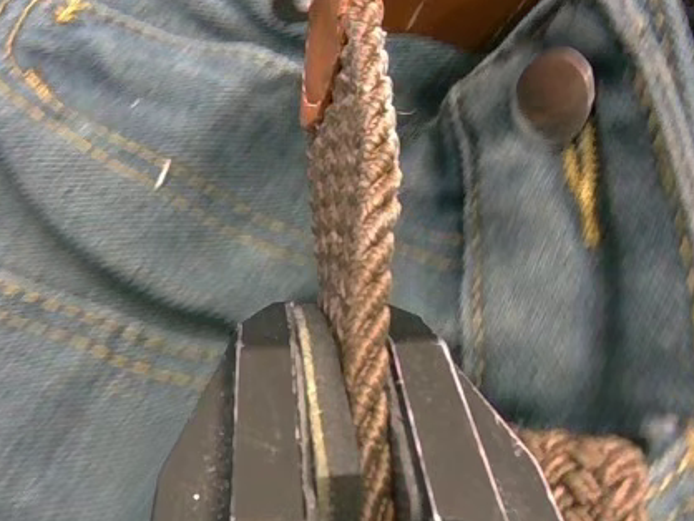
Q: How much distance lies between point column 105, row 496 and the braided belt @ column 357, row 176, point to point? (in centimetres)
A: 7.4 centimeters
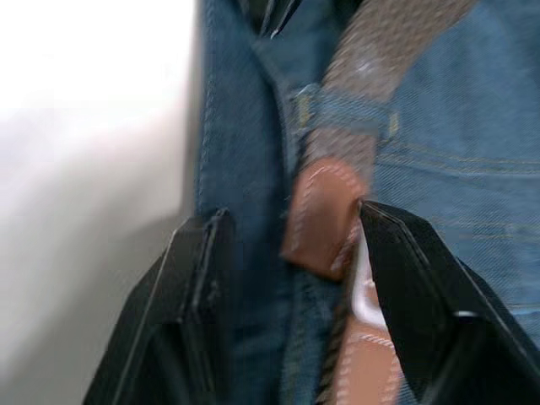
Q: How much distance lies between the buckle @ column 364, row 291 and point column 366, row 94, point to point? (in centimetres)
A: 7.2 centimeters
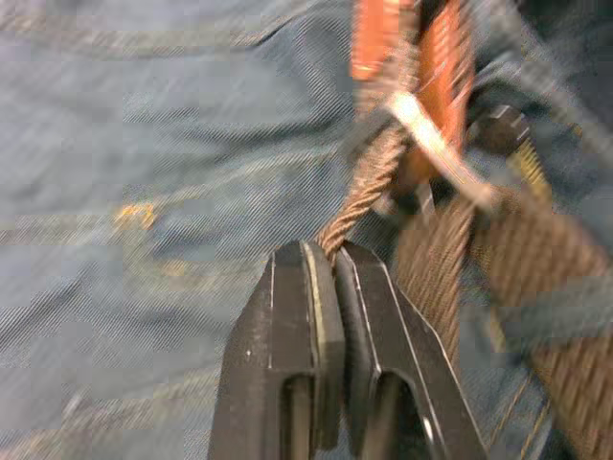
Q: How much distance lies between the buckle @ column 436, row 148 and point column 187, row 208, point to point? (in centimetres)
A: 10.1 centimeters
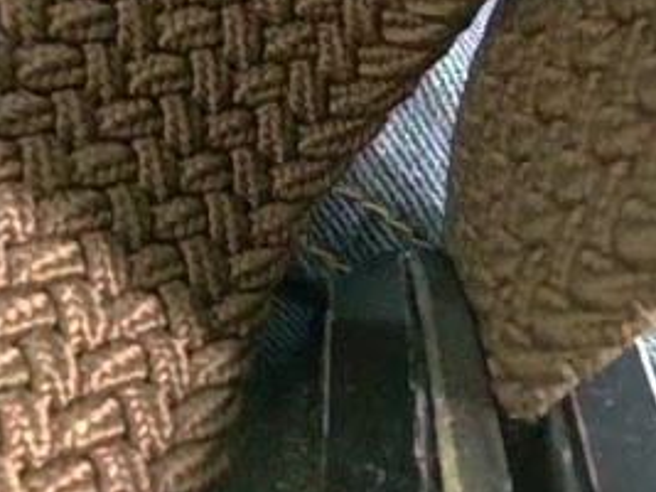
Q: How much distance lies between point column 246, row 225 and point column 359, row 43, point to point? (in centimetres)
A: 1.6 centimeters
